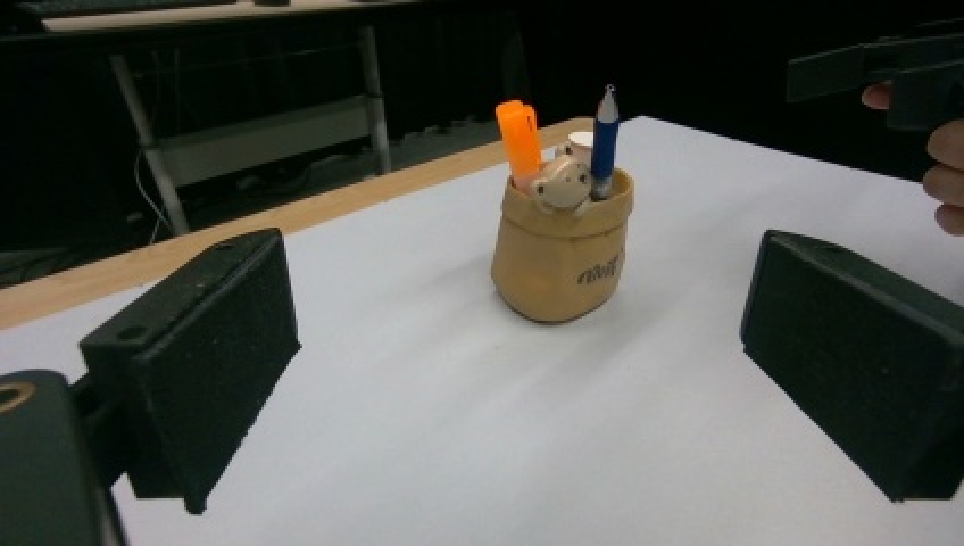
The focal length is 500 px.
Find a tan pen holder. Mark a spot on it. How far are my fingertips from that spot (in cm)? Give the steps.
Where the fingertips would meet: pixel (526, 282), depth ≈ 11.2 cm
Tan pen holder: pixel (560, 246), depth ≈ 27.6 cm
Ahead = object depth - fingertip depth = 27.6 - 11.2 = 16.4 cm
Right of the fingertips ≈ 3.4 cm
Down from the fingertips ≈ -1.7 cm
Distance = √(ahead² + right² + down²) = √(16.4² + 3.4² + (-1.7)²) = 16.8 cm
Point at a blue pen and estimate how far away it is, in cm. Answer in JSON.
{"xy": [608, 114], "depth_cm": 22.7}
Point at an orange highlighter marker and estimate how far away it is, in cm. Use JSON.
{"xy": [512, 112], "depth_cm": 26.4}
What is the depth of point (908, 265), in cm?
35.2
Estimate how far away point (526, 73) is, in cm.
152.6
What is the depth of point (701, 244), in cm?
38.3
